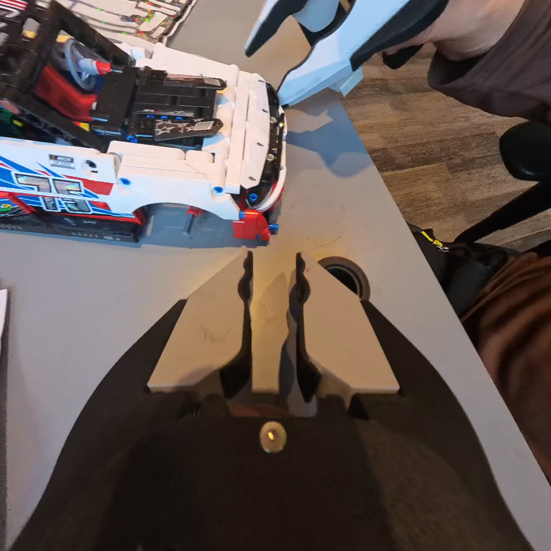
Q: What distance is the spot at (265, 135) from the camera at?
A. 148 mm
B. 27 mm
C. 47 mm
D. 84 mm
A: A
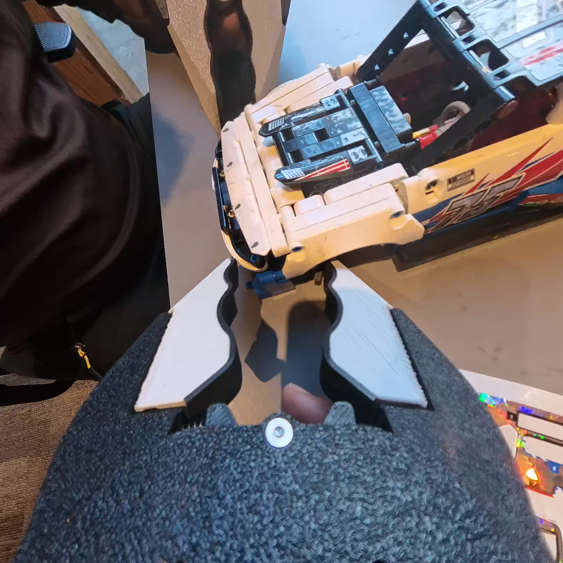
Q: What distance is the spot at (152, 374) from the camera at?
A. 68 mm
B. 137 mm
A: A
